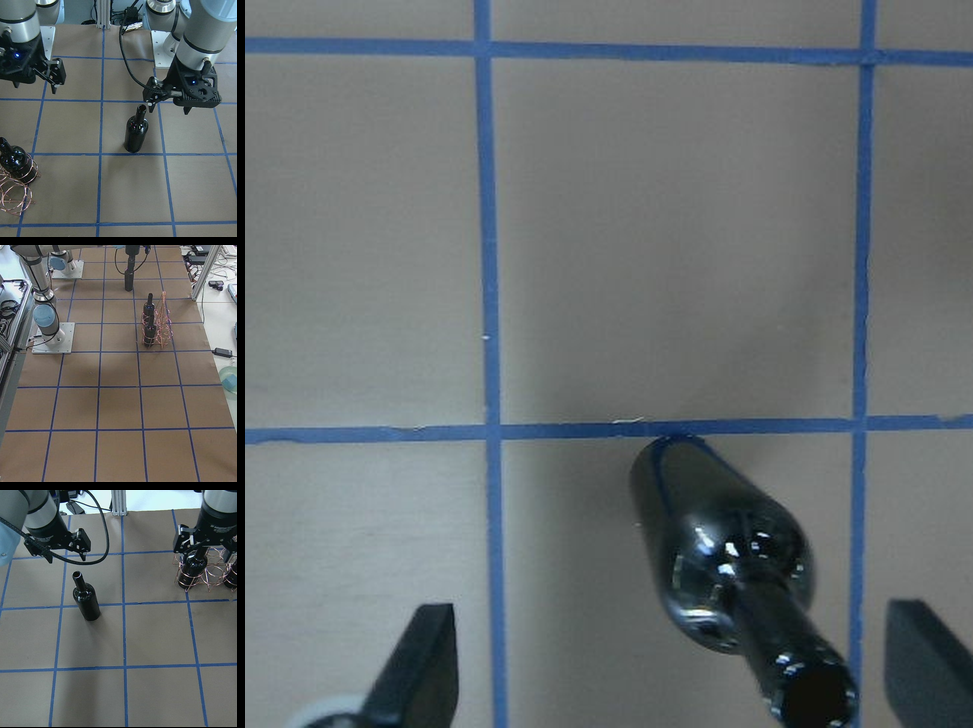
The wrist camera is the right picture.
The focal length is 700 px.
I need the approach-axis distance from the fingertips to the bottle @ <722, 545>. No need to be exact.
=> The bottle @ <722, 545> is 13 centimeters ahead.
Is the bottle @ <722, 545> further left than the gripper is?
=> no
